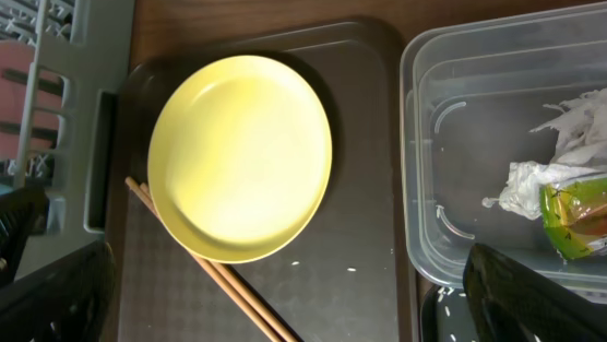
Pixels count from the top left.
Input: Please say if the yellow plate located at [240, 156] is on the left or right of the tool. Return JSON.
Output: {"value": "left"}
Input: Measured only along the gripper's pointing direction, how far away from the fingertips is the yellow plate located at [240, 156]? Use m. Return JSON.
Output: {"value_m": 0.22}
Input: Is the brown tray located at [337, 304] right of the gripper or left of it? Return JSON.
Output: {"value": "right"}
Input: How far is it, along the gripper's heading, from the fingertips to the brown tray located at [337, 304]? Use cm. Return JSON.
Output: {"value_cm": 13}
